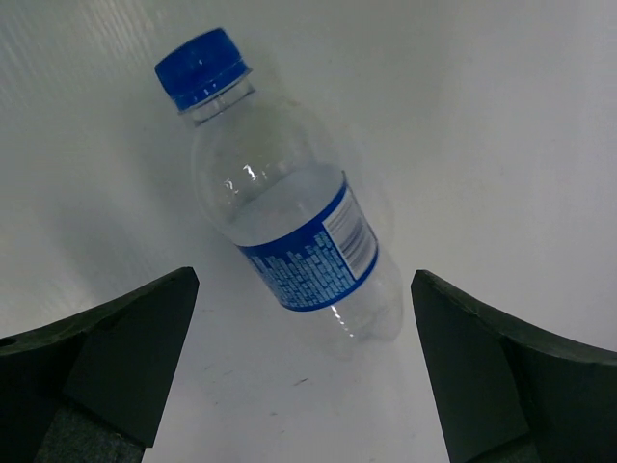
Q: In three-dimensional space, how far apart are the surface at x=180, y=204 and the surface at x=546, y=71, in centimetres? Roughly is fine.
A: about 23 cm
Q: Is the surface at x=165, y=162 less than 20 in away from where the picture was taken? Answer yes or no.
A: yes
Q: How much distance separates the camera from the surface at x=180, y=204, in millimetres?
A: about 184 mm
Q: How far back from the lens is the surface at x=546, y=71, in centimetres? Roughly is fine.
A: about 24 cm
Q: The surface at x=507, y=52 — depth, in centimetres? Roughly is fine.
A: about 22 cm
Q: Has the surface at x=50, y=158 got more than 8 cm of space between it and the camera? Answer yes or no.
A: yes
